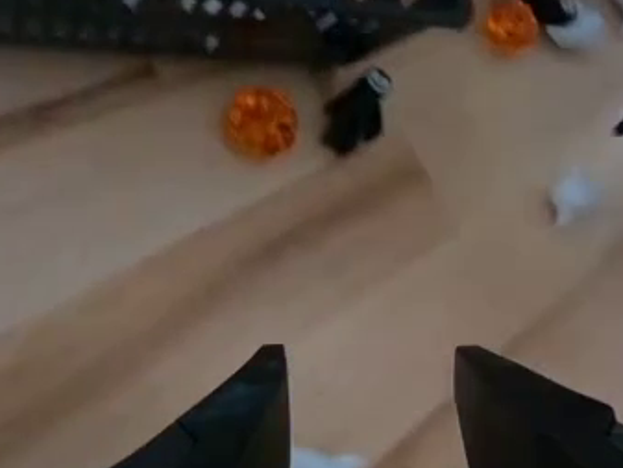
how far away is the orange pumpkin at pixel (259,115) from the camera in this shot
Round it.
About 8 in.
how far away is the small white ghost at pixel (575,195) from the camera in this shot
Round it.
About 10 in.
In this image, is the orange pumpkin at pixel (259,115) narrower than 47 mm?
Yes.
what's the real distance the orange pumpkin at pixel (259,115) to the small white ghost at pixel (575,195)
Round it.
About 6 in.
